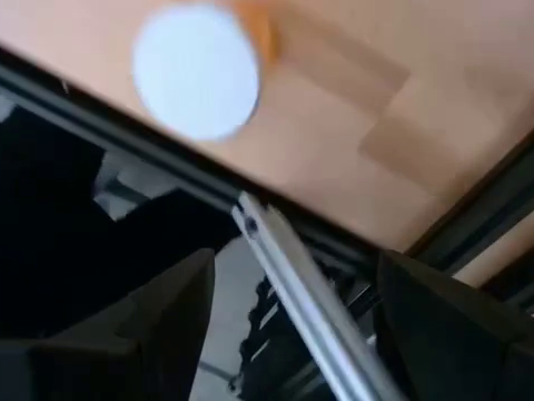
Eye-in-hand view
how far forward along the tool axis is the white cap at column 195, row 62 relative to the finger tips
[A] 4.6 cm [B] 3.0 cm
B
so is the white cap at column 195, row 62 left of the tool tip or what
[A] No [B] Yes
B
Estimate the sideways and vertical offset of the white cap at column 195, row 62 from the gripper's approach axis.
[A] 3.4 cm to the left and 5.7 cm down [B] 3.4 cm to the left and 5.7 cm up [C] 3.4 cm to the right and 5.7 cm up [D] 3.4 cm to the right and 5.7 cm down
B
